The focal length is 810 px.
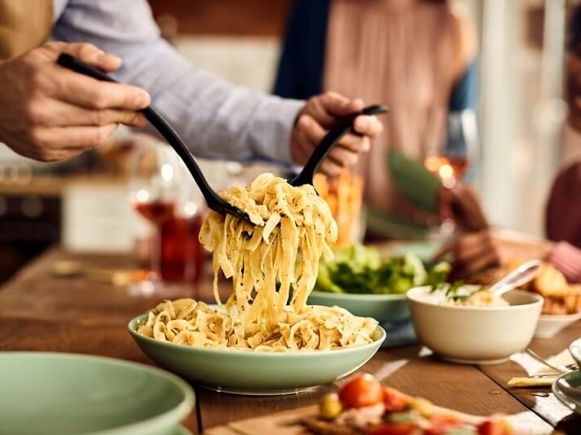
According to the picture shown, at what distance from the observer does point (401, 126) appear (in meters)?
3.29

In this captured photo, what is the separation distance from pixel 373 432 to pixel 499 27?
487cm

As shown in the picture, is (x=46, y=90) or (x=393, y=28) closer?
(x=46, y=90)

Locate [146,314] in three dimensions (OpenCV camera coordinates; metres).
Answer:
(-0.19, 0.13, 1.07)

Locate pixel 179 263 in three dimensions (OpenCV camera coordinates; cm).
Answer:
(-28, 11, 202)

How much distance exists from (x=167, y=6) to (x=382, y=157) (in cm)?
280

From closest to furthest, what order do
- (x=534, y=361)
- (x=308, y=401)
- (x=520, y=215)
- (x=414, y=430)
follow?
(x=414, y=430)
(x=308, y=401)
(x=534, y=361)
(x=520, y=215)

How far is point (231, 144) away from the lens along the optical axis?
68.8 inches

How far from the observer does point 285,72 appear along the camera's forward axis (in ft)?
11.2

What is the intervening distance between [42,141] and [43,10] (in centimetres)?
61

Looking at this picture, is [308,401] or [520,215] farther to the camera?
[520,215]

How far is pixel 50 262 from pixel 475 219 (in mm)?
1204

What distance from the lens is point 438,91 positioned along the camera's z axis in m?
3.37

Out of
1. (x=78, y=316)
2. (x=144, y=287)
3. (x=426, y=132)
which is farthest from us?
(x=426, y=132)

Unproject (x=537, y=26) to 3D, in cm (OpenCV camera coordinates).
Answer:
(153, -119, 501)

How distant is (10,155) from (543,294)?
507cm

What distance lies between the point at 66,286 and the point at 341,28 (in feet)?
6.33

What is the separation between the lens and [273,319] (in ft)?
3.44

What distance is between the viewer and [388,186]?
10.6 feet

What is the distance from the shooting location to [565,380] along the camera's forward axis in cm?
95

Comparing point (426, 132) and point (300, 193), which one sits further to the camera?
point (426, 132)

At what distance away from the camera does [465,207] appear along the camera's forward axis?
2174 millimetres

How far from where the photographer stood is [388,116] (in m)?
3.31
